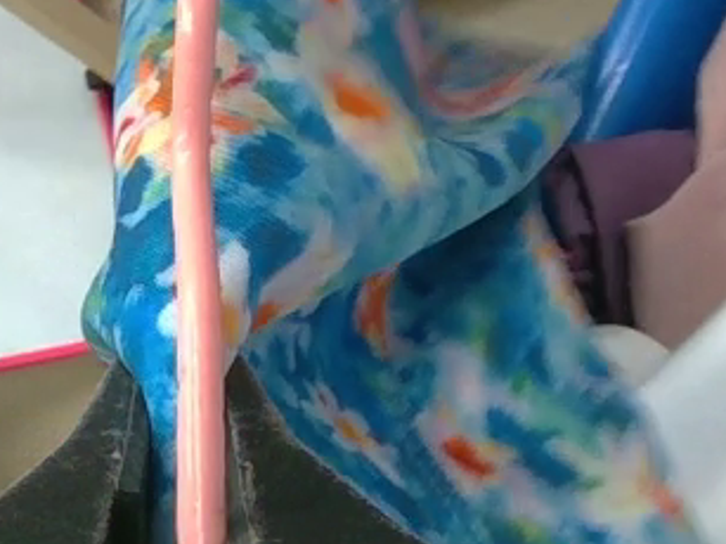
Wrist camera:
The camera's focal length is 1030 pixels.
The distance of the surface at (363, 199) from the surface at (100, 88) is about 16.8 inches.
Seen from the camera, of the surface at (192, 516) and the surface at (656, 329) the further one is the surface at (656, 329).
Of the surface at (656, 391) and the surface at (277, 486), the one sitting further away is the surface at (656, 391).
